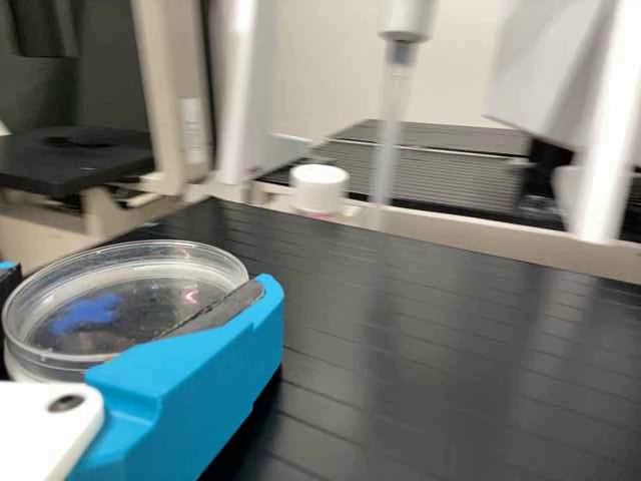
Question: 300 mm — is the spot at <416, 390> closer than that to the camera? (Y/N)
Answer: Y

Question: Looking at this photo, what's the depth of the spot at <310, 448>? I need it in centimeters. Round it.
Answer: 15

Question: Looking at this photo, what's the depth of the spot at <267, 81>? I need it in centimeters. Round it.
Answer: 41

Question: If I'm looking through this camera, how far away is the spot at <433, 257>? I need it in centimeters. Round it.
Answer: 29

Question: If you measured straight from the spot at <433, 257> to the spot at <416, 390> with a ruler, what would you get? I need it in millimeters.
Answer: 127

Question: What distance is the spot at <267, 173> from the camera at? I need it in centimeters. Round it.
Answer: 47

